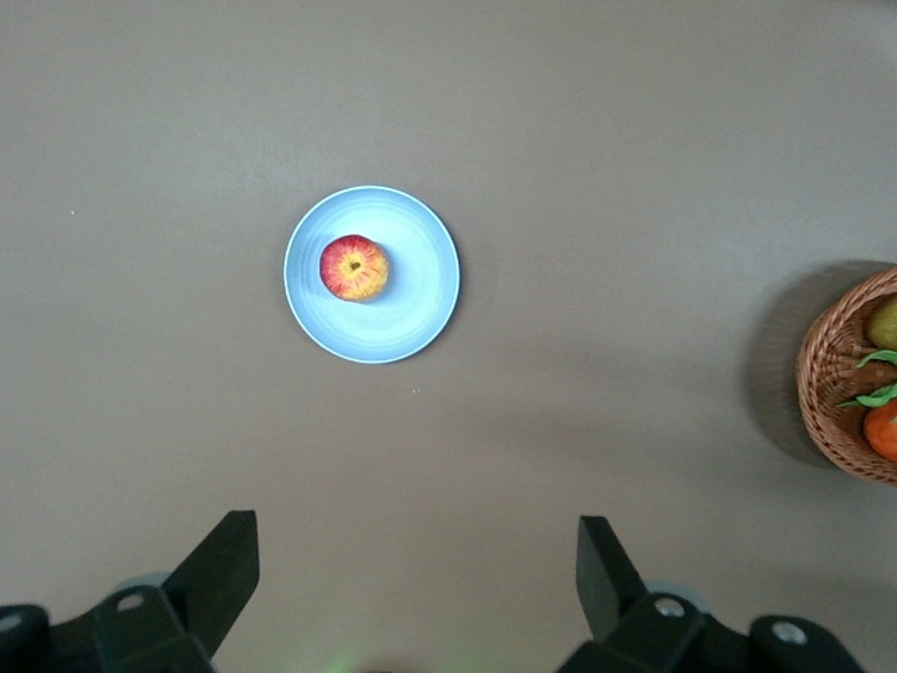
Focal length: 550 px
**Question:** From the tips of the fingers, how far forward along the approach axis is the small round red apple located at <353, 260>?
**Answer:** Roughly 0.423 meters

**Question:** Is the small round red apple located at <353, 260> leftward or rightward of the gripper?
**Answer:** Left

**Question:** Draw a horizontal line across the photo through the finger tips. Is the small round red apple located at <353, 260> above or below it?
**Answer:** Above

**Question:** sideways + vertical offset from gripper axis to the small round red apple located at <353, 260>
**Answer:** Left: 0.095 meters, then up: 0.113 meters

